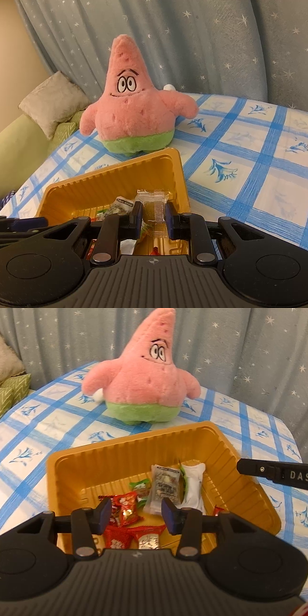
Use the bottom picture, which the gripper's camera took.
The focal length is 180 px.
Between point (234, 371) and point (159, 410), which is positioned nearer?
point (159, 410)

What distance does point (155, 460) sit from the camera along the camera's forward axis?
0.942 feet

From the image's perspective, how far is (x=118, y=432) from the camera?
0.348m

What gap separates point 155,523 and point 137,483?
0.065m

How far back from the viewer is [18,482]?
9.53 inches

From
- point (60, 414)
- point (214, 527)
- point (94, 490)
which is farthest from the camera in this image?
point (60, 414)

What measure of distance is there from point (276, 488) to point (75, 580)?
391 mm

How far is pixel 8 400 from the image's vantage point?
0.578 metres

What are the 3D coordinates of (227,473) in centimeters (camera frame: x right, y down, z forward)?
(11.9, 1.9, 27.1)

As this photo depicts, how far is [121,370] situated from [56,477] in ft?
0.676

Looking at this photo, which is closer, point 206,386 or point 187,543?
point 187,543

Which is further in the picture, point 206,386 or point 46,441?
point 206,386

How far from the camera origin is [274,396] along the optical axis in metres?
0.510

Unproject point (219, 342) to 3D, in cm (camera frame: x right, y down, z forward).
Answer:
(20.8, -35.8, 42.0)

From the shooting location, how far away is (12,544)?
4.9cm

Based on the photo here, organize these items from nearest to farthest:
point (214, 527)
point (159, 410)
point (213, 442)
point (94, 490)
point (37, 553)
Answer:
point (37, 553), point (214, 527), point (94, 490), point (213, 442), point (159, 410)

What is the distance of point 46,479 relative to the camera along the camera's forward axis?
25.9 centimetres

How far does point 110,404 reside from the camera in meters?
0.313

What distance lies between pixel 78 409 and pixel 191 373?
0.409 m

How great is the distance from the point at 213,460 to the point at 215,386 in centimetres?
36.5

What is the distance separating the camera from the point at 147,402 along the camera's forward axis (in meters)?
0.295

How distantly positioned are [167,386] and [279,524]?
0.280m

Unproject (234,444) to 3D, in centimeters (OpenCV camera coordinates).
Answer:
(18.5, -3.8, 37.6)
